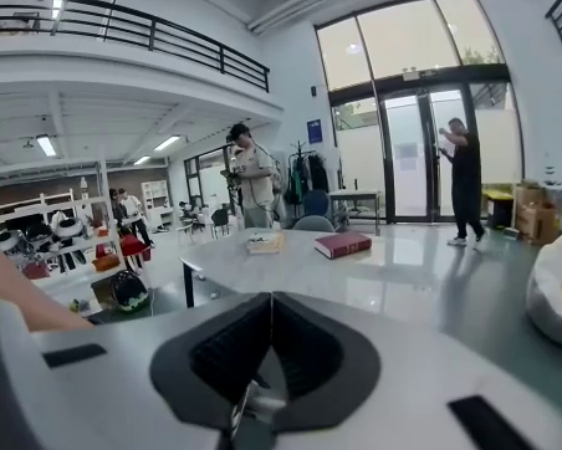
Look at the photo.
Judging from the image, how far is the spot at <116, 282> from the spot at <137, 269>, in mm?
Roughly 1354 millimetres.
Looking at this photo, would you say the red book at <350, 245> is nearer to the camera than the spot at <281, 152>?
yes
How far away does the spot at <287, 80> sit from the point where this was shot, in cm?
It's roughly 311.8 centimetres from the lens.
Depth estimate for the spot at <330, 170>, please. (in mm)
About 3183 millimetres from the camera.
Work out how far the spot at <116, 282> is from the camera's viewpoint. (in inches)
Looks like 55.2 inches.
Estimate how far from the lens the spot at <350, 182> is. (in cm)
I'd estimate 345.9 centimetres.
